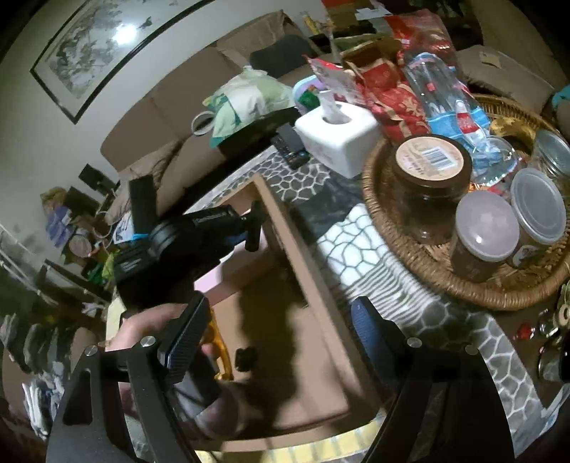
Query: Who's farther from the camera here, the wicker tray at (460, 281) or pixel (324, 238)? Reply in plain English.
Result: Looks like pixel (324, 238).
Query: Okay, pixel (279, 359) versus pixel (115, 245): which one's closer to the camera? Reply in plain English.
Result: Pixel (279, 359), by the look of it.
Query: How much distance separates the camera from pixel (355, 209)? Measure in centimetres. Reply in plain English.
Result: Estimated at 32.8 cm.
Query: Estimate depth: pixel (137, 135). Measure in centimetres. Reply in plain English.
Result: Roughly 127.7 cm.
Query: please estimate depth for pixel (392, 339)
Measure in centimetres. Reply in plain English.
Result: Approximately 7.2 cm.
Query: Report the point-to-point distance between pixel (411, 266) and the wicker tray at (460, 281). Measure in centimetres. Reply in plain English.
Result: Roughly 5.2 cm.
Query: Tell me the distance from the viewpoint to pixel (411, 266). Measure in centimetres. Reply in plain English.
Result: It's about 18.0 cm away.
